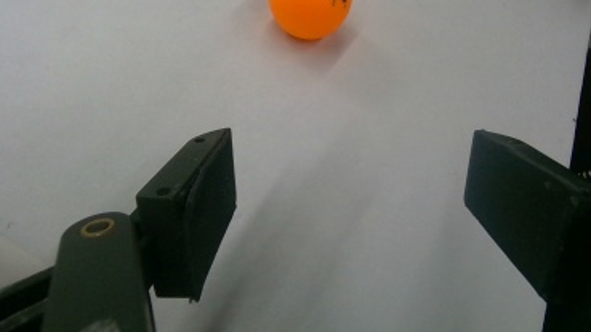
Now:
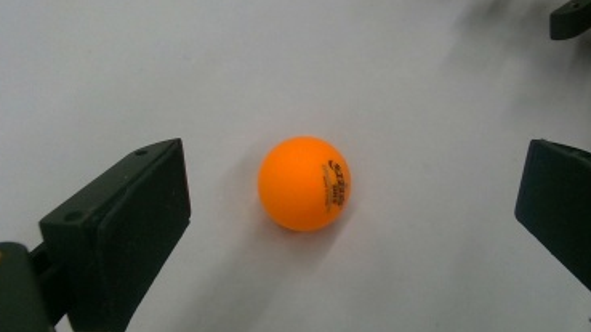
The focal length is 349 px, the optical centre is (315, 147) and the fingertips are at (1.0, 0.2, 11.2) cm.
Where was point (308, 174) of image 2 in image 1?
out of view
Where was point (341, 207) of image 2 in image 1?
[345, 8]
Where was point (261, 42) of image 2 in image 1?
out of view
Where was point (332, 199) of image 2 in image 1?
out of view
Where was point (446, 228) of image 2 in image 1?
[441, 50]
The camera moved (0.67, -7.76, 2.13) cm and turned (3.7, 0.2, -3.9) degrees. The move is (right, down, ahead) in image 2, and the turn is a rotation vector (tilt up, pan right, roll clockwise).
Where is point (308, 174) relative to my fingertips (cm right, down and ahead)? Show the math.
In image 1: out of view, so can't triangulate
Depth ≈ 13.4 cm
Right of the camera = (x - centre x) × depth / focal length = (308 - 315) × 13.4 / 349 = -0.3 cm
Down from the camera = (y - centre y) × depth / focal length = (174 - 147) × 13.4 / 349 = 1.0 cm
From the fingertips = (right, down, depth) - fingertips = (-0.3, 1.0, 13.4) - (1.0, 0.2, 11.2) = (-1.3, 0.8, 2.2) cm
Would the fingertips close on that exact spot? no
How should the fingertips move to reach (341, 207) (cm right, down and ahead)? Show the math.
In image 1: (345, 8)
Lens distortion: small
Without the rotation = (345, 8) rotated by (-3.7, -0.2, 3.9) degrees = (352, 36)
Disparity in y = 36 - 207 = -171 px
Pixels from centre = 36 - 147 = -111 px
Depth = (focal length × move down - pixels from centre × move ahead) / disparity = (349 × (-7.76) - (-111) × 2.13) / (-171) = (-2708.24 - (-236.43)) / (-171) = -2471.81 / (-171) = 14.5 cm
Right of the camera = (x - centre x) × depth / focal length = (341 - 315) × 14.5 / 349 = 1.1 cm
Down from the camera = (y - centre y) × depth / focal length = (207 - 147) × 14.5 / 349 = 2.5 cm
From the fingertips = (right, down, depth) - fingertips = (1.1, 2.5, 14.5) - (1.0, 0.2, 11.2) = (0.1, 2.3, 3.3) cm
Would the fingertips close on that exact spot? no
